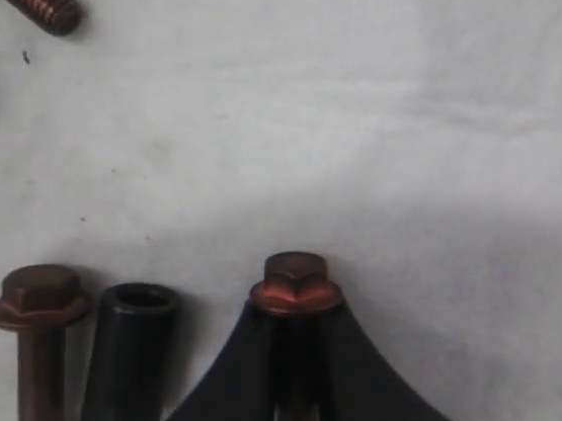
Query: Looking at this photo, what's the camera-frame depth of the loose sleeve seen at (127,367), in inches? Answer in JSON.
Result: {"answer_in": 4.0}
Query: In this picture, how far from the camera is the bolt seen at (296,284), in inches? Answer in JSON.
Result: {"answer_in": 3.8}
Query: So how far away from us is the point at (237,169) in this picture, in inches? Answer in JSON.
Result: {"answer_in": 4.2}
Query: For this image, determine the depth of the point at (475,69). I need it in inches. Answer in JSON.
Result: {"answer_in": 4.0}
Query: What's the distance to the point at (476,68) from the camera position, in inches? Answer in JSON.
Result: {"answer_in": 4.0}
